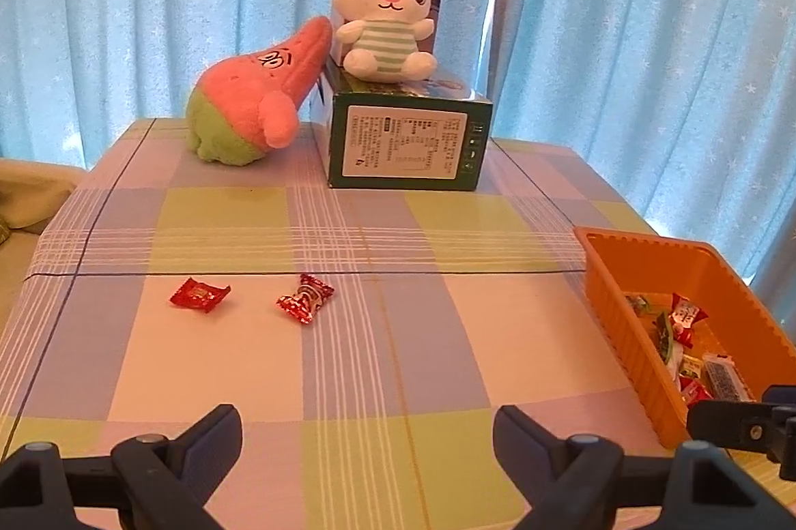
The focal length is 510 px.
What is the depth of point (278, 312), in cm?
44.9
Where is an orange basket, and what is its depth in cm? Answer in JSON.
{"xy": [622, 260], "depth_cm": 52.2}
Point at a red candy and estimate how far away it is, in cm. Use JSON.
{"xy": [312, 294], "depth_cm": 45.2}
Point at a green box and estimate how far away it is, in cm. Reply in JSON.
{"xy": [418, 134], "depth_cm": 61.7}
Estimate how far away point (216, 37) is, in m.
0.865
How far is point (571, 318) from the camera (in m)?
0.493
